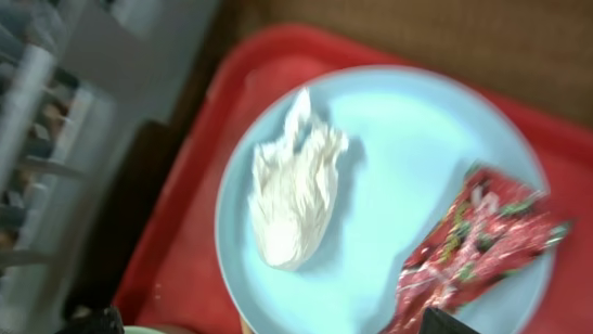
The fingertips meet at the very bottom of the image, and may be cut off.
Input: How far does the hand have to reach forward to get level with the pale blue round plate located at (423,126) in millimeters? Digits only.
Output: 136
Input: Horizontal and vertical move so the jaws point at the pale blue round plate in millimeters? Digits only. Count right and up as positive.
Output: 91, 21
